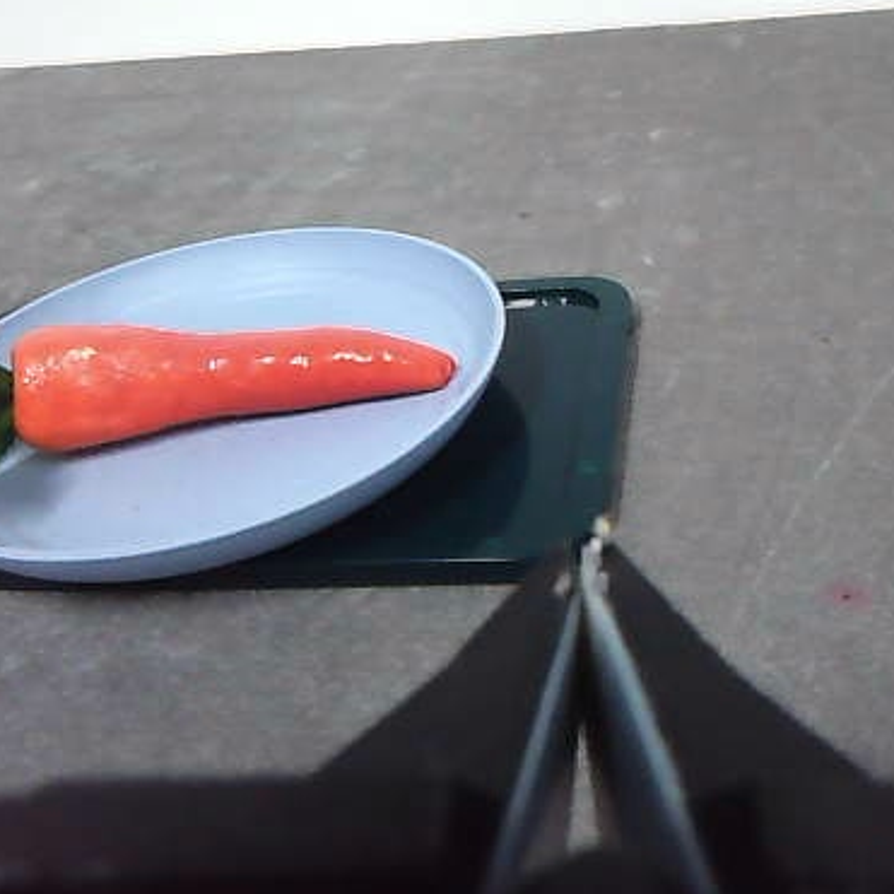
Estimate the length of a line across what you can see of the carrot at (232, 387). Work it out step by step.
Actual span ≈ 12.7 cm
Edge pixels: (15, 387), (434, 387)
Span in the image = 434 − 15 = 419 px
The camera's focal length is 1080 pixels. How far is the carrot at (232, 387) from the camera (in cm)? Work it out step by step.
Depth = focal length × actual span ÷ span in the image = 1080 × 12.7 ÷ 419 = 32.7 cm
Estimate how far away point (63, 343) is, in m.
0.342
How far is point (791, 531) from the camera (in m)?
0.305
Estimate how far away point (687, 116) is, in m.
0.573
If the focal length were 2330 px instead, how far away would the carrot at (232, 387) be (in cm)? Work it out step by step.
Depth = focal length × actual span ÷ span in the image = 2330 × 12.7 ÷ 419 = 70.6 cm
